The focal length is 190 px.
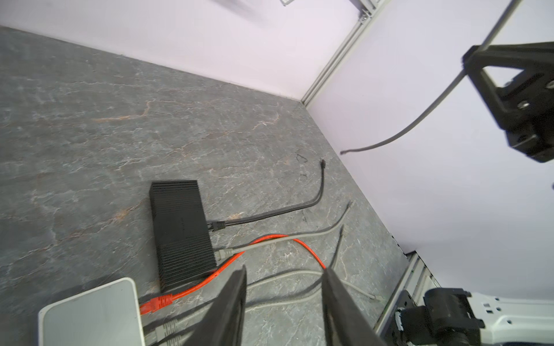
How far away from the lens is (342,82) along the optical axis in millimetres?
810

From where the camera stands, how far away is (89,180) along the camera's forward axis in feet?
0.88

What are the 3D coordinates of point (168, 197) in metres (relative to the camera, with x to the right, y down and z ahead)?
(-0.167, 0.038, 0.290)

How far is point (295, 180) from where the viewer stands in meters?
0.53

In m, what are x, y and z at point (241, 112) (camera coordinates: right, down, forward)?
(-0.112, -0.156, 0.566)

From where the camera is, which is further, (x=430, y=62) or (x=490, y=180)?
(x=430, y=62)

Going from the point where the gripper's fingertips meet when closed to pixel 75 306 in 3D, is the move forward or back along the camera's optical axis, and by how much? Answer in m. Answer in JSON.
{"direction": "forward", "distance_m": 0.095}

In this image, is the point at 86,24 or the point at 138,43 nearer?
the point at 86,24

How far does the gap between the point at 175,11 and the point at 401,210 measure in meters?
0.87

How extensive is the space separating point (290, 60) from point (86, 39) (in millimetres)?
554

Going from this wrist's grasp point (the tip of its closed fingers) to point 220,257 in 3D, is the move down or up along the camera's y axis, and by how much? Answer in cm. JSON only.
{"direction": "down", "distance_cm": 7.3}

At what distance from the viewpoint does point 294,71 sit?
2.523ft

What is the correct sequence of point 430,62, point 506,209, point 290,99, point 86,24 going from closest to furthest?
point 86,24 < point 506,209 < point 430,62 < point 290,99

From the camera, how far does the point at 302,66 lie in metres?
0.77

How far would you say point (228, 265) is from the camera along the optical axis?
311 mm

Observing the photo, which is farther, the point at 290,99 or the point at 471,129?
the point at 290,99

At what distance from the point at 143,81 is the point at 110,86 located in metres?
0.07

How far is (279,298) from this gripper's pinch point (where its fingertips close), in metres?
0.28

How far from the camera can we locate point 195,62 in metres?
0.55

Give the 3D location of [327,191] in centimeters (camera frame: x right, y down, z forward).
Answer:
(14.1, 6.0, 58.6)

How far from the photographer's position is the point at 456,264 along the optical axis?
621 millimetres

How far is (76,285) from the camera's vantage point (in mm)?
210

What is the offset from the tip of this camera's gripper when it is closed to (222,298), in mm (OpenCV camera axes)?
(-21, -7, -22)

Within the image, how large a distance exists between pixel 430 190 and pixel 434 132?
6.89 inches

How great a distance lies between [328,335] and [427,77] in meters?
0.79

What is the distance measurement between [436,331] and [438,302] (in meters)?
0.05

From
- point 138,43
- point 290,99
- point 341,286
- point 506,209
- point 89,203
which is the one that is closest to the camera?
point 341,286
